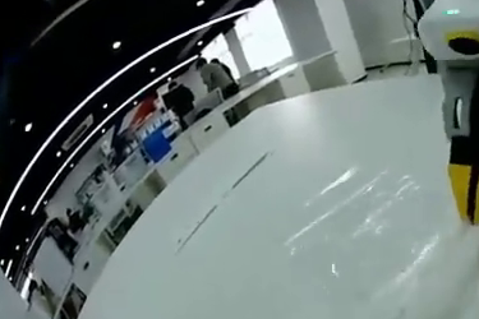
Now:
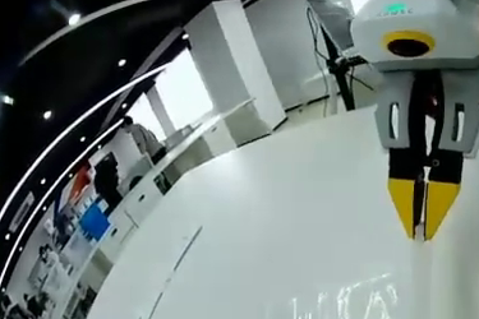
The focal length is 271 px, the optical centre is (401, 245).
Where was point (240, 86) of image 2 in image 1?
[323, 38]
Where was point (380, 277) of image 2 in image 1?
[426, 230]
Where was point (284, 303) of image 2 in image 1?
[328, 236]
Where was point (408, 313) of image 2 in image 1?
[445, 268]
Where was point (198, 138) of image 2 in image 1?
[273, 81]
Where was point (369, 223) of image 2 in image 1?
[428, 179]
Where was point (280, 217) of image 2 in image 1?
[343, 160]
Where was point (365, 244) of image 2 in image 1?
[420, 197]
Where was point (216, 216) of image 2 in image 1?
[280, 151]
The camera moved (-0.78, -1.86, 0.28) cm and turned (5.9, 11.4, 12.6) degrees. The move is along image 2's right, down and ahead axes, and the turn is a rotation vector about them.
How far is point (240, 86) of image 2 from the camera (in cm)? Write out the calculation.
Match in image 1: (323, 38)
Lens distortion: too large to triangulate
Depth by eye ≈ 295.4 cm
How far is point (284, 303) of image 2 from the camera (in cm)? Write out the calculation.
Match in image 1: (328, 236)
Lens distortion: too large to triangulate
Depth by eye ≈ 26.8 cm
